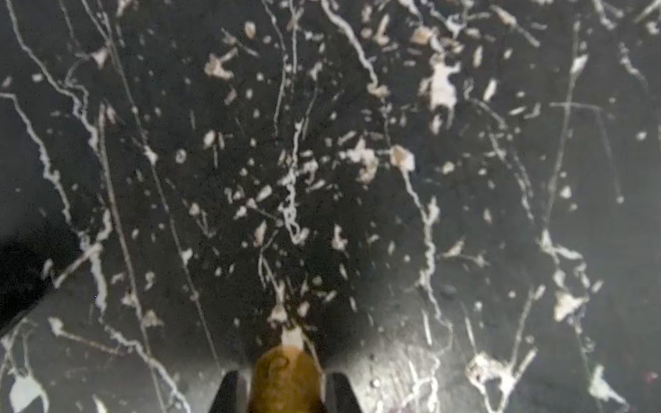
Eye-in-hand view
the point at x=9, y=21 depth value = 8.4 centimeters
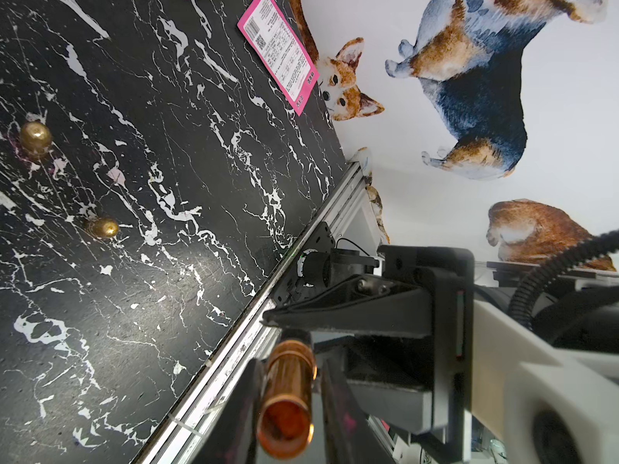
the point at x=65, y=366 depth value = 25.4 centimeters
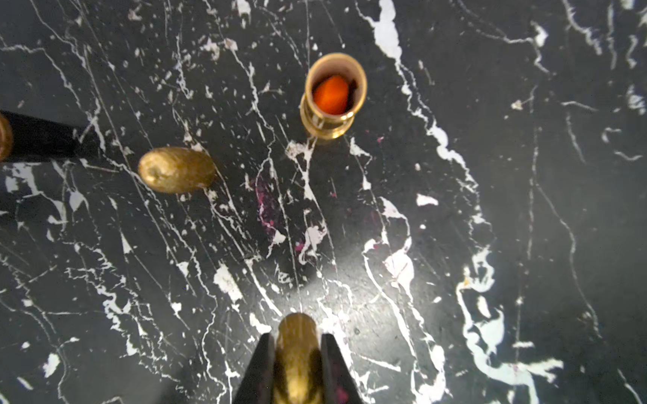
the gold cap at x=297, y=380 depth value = 7.8 centimeters
